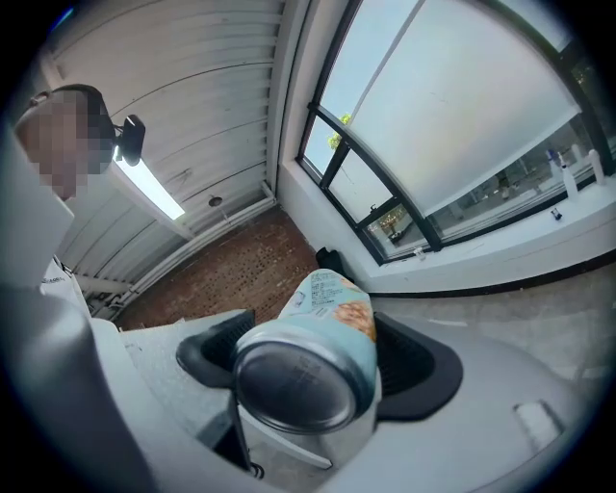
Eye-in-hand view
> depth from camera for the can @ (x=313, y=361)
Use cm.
The depth is 6.8 cm.
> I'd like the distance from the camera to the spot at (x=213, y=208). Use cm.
I'd say 224.6 cm.
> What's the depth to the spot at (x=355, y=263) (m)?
Somewhere near 2.047 m.
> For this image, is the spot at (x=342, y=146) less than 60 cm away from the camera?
No
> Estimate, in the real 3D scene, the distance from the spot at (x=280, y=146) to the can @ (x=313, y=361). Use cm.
About 232.3 cm apart.
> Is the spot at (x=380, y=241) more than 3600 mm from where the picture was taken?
No
